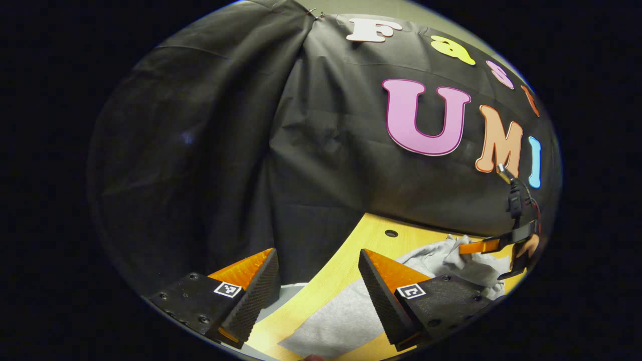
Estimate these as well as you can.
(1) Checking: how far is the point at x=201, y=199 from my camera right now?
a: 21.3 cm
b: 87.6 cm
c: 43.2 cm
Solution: c: 43.2 cm
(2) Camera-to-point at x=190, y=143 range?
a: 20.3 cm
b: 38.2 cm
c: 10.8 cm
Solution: b: 38.2 cm
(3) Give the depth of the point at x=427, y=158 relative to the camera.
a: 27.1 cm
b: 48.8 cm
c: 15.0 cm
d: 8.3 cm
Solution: b: 48.8 cm
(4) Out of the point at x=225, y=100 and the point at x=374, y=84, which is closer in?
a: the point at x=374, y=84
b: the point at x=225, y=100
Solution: b: the point at x=225, y=100
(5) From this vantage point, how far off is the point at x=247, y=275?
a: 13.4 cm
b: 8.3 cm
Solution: b: 8.3 cm
